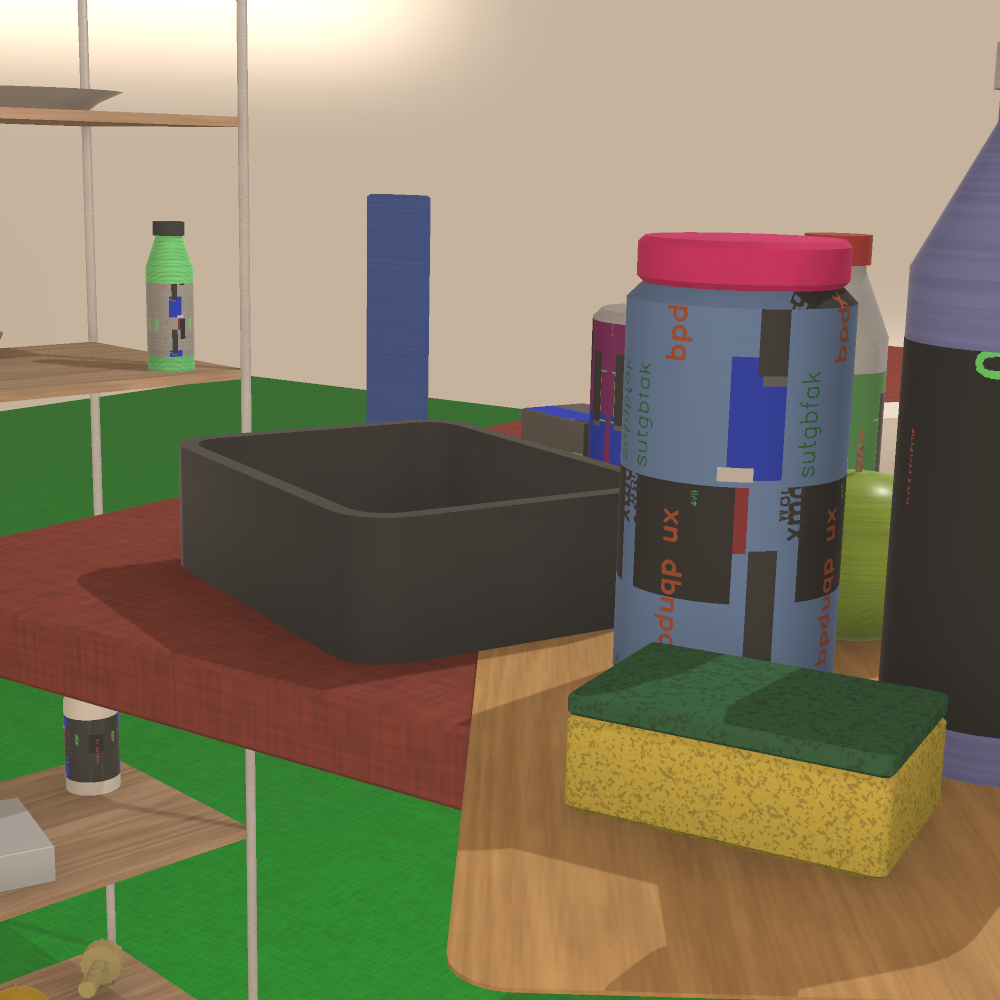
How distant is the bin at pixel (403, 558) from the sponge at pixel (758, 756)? 0.185 metres
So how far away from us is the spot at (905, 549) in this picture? 0.476 metres
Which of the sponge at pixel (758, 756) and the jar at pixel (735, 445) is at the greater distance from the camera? the jar
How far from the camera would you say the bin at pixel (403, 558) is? 0.560 metres
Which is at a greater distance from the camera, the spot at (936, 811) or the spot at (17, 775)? the spot at (17, 775)
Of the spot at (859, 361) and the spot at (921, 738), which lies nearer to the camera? the spot at (921, 738)
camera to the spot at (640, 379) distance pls 0.514 metres
